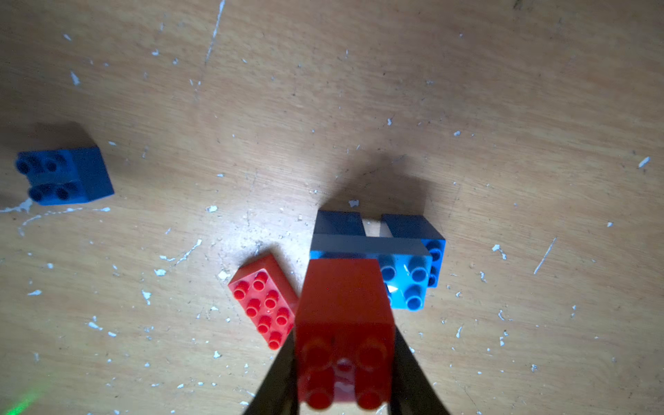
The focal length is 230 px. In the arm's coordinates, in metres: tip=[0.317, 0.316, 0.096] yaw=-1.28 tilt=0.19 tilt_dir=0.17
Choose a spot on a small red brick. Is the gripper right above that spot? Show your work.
Small red brick: at (346, 323)
Where the gripper would land: (337, 338)
Error right in the image ≈ 0.002 m
Error up in the image ≈ 0.025 m
Image right, in the arm's axes = (cos(yaw), sin(yaw)) = (cos(-1.28), sin(-1.28)) = (0.287, -0.958)
Image up, in the arm's axes = (-sin(yaw), cos(yaw)) = (0.958, 0.287)
Move = error right · image right + error up · image up = 0.002 · (0.287, -0.958) + 0.025 · (0.958, 0.287) = (0.025, 0.005) m
New position = tip + move = (0.317, 0.316) + (0.025, 0.005) = (0.342, 0.321) m
Length of the move = √(0.025² + 0.005²) = 0.025 m
Lined up (within 0.02 m)? 0.025 ≥ 0.02, so no
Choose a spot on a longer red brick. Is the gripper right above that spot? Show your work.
Longer red brick: at (264, 309)
Where the gripper would land: (337, 338)
Error right in the image ≈ -0.052 m
Error up in the image ≈ -0.042 m (measured in the arm's xy plane; from this camera angle, the point appears above the landing spot)
Image right, in the arm's axes = (cos(yaw), sin(yaw)) = (cos(-1.28), sin(-1.28)) = (0.287, -0.958)
Image up, in the arm's axes = (-sin(yaw), cos(yaw)) = (0.958, 0.287)
Move = error right · image right + error up · image up = -0.052 · (0.287, -0.958) + (-0.042) · (0.958, 0.287) = (-0.055, 0.038) m
New position = tip + move = (0.317, 0.316) + (-0.055, 0.038) = (0.262, 0.354) m
Length of the move = √((-0.055)² + 0.038²) = 0.067 m
Lined up (within 0.02 m)? 0.067 ≥ 0.02, so no
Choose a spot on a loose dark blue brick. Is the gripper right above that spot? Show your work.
Loose dark blue brick: at (65, 176)
Where the gripper would land: (337, 338)
Error right in the image ≈ -0.164 m
Error up in the image ≈ 0.050 m
Image right, in the arm's axes = (cos(yaw), sin(yaw)) = (cos(-1.28), sin(-1.28)) = (0.287, -0.958)
Image up, in the arm's axes = (-sin(yaw), cos(yaw)) = (0.958, 0.287)
Move = error right · image right + error up · image up = -0.164 · (0.287, -0.958) + 0.050 · (0.958, 0.287) = (0.001, 0.171) m
New position = tip + move = (0.317, 0.316) + (0.001, 0.171) = (0.318, 0.487) m
Length of the move = √(0.001² + 0.171²) = 0.171 m
Lined up (within 0.02 m)? 0.171 ≥ 0.02, so no
